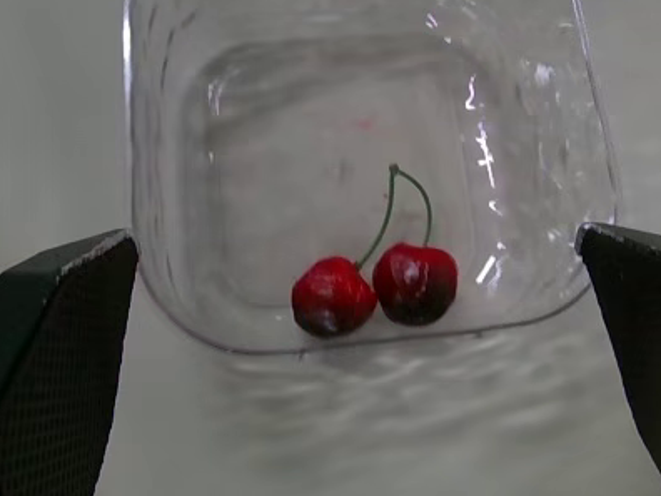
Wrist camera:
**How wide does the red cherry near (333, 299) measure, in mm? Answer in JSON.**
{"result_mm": 30}

